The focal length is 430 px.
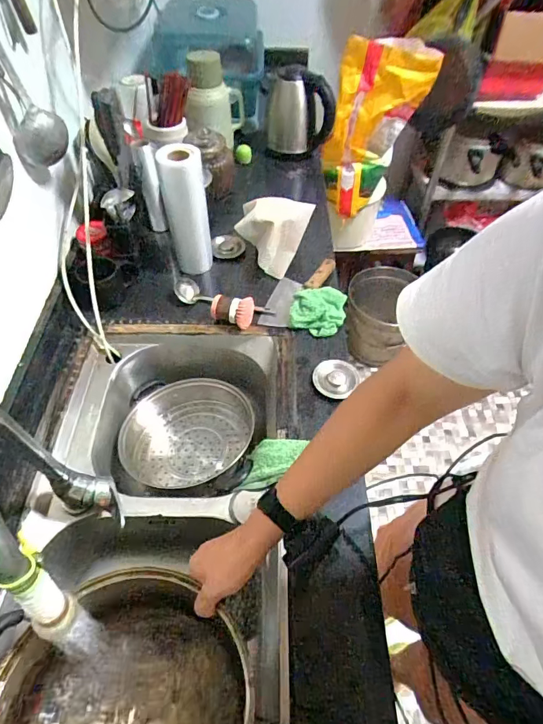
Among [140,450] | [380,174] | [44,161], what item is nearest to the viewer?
[44,161]

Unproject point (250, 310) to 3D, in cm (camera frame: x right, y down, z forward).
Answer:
(-4.1, -10.0, 83.4)

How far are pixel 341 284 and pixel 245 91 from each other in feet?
2.392

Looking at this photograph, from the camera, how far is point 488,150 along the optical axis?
151.4cm

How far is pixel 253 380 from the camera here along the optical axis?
2.923ft

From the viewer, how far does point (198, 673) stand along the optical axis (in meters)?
0.517

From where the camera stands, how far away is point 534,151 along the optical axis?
1.541 metres

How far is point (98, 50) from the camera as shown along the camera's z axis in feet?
3.082

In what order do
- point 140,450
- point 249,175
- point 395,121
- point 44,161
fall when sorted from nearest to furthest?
point 44,161 < point 140,450 < point 249,175 < point 395,121

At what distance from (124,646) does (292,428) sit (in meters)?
0.377

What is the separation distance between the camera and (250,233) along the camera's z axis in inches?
35.25

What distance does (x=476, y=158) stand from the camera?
153.3cm

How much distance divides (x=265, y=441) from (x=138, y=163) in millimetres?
625

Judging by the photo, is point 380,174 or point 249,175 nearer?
point 249,175

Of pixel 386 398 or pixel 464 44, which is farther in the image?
pixel 464 44

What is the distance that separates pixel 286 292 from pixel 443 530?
1.813 ft

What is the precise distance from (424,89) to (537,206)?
117.7 centimetres

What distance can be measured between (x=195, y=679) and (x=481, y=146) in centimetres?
170.8

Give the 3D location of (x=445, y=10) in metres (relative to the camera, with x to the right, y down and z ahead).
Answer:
(0.503, -1.015, 1.237)

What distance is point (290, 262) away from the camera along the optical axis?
36.70 inches

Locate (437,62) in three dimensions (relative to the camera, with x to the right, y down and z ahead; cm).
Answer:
(43.4, -78.1, 111.6)

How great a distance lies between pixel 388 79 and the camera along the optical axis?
112.8 centimetres

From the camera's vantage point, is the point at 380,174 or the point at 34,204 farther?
the point at 380,174
